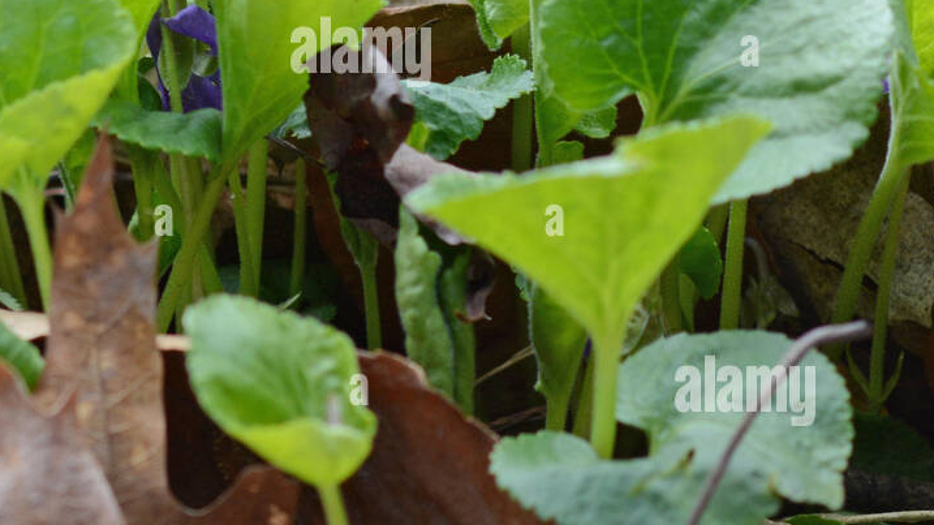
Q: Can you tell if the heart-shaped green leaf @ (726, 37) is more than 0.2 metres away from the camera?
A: yep
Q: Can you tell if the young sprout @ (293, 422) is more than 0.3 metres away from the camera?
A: nope
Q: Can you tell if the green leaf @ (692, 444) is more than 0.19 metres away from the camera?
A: yep
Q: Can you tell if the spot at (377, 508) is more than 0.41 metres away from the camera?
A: nope
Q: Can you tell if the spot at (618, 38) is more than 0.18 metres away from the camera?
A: yep
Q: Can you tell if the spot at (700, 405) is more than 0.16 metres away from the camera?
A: yep
